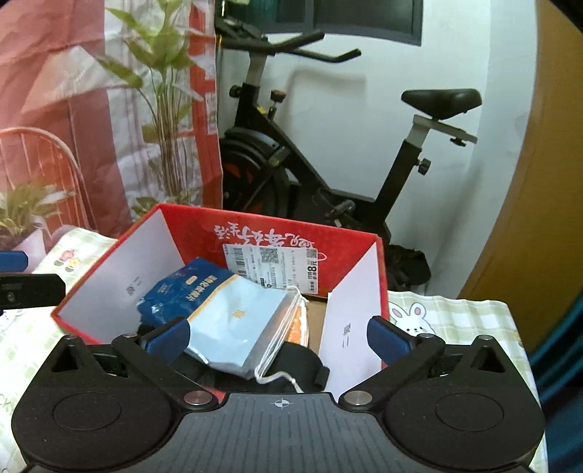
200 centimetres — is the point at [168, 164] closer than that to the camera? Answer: yes
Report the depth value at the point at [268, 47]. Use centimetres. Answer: Looks like 53.0 centimetres.
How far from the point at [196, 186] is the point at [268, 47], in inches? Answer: Straight line: 20.1 inches.
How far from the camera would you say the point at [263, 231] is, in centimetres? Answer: Roughly 34.5 centimetres from the viewpoint.
